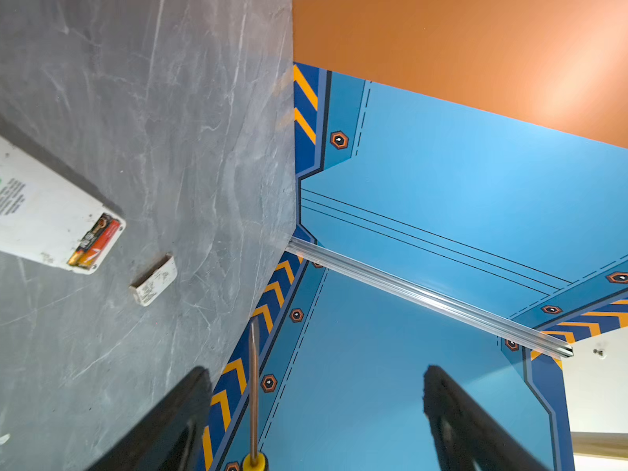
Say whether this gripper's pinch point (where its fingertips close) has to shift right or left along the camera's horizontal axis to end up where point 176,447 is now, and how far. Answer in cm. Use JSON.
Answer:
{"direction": "left", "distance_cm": 4.2}

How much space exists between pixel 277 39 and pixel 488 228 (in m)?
0.58

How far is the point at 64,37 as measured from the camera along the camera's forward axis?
6.88 inches

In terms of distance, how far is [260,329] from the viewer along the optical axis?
0.84m

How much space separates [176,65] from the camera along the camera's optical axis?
0.26 meters

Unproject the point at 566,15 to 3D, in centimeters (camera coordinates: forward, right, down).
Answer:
(32.3, 31.8, -25.8)

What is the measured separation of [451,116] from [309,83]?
0.27 m

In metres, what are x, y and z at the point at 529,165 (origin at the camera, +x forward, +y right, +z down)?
(0.475, 0.394, -0.121)

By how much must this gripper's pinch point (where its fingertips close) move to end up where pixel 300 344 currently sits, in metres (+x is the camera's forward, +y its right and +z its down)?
(0.727, -0.044, 0.263)

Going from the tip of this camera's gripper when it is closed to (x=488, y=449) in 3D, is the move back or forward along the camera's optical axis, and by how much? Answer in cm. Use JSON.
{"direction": "back", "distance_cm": 3.0}

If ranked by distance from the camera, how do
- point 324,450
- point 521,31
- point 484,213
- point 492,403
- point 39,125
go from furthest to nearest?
point 492,403, point 324,450, point 484,213, point 521,31, point 39,125

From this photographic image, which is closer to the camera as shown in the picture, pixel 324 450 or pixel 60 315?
pixel 60 315

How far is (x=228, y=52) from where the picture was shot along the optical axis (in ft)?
1.06

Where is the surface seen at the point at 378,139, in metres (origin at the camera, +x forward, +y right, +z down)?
(0.556, 0.136, -0.192)

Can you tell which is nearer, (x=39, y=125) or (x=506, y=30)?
(x=39, y=125)

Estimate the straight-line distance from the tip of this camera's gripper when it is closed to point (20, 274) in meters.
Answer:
0.24

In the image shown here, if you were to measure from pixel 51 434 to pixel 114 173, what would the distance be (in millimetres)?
249

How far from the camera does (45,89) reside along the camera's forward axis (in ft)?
0.57

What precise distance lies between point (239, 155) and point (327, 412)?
0.67 meters

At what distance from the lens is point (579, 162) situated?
0.44 metres

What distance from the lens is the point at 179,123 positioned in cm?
28.8

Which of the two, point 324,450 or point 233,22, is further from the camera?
point 324,450

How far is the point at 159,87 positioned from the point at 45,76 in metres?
0.09

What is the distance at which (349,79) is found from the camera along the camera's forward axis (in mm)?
485

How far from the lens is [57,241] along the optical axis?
19.7cm

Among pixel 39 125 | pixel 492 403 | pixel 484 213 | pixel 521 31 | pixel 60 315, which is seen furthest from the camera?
pixel 492 403

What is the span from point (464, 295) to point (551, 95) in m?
0.61
